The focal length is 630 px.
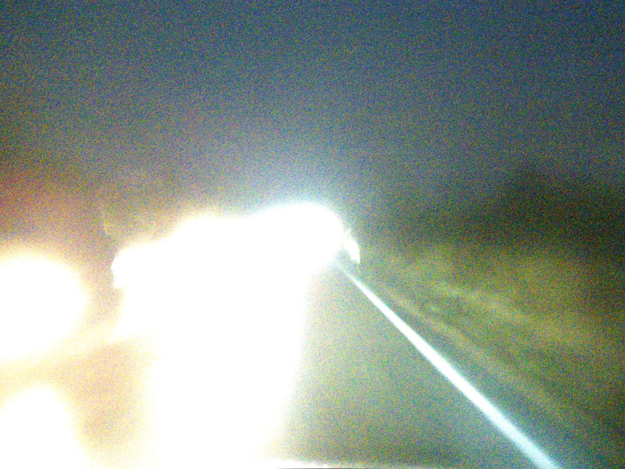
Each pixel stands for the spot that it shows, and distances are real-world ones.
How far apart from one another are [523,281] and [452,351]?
24.6ft

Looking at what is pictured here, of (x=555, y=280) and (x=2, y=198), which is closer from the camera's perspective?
(x=555, y=280)

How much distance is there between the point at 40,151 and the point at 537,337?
63.1 feet

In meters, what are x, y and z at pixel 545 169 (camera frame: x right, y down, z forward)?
(5.23, -1.38, 14.07)

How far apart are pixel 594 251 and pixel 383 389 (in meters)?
8.31

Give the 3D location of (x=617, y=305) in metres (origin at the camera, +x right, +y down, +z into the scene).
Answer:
(5.43, 1.20, 11.14)

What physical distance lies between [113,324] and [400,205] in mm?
28783

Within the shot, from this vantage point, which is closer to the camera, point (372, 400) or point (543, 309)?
point (372, 400)

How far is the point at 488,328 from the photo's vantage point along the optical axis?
10.9 metres

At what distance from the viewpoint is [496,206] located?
1786 centimetres

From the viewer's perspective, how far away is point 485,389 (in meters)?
6.31

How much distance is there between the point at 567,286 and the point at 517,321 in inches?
65.2

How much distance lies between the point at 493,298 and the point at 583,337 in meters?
6.09

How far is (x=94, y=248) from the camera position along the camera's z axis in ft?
32.2

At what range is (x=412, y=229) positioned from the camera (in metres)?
37.6

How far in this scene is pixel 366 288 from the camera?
1774 cm

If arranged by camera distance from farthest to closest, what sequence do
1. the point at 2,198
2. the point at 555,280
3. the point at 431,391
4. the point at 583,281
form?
the point at 2,198 > the point at 555,280 > the point at 583,281 > the point at 431,391

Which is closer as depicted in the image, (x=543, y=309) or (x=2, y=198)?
(x=543, y=309)

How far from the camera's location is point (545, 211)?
14.1m

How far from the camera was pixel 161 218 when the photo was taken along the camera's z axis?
38281 mm

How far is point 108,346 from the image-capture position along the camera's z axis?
320 inches

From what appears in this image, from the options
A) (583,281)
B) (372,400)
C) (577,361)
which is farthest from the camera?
(583,281)

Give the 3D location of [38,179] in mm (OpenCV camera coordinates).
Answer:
(-9227, -1767, 21470)
